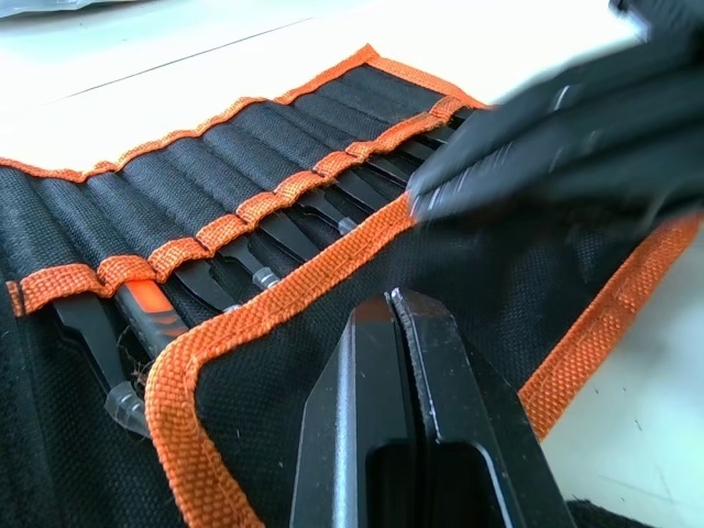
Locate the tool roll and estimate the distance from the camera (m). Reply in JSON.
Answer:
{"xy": [517, 298], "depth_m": 0.111}

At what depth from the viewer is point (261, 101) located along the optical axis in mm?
186

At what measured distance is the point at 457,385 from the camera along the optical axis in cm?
6.3

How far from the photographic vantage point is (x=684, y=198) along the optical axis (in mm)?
80

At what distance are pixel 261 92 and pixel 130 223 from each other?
10.4 cm

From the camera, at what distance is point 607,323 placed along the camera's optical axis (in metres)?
0.107

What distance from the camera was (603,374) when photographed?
0.339 ft

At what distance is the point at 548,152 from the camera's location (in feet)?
0.256

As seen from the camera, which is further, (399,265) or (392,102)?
(392,102)

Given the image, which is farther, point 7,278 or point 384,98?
point 384,98

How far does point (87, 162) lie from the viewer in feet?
0.528

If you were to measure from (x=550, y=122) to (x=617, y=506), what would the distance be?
0.077 meters

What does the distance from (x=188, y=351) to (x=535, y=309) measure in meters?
0.083

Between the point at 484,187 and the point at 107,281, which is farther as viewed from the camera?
the point at 107,281

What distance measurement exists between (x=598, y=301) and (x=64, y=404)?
0.125 m

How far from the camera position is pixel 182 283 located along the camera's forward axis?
0.112m

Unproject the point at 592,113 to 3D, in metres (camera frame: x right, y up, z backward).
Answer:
(0.044, 0.027, -0.078)

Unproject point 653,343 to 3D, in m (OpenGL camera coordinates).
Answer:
(0.077, -0.021, -0.109)
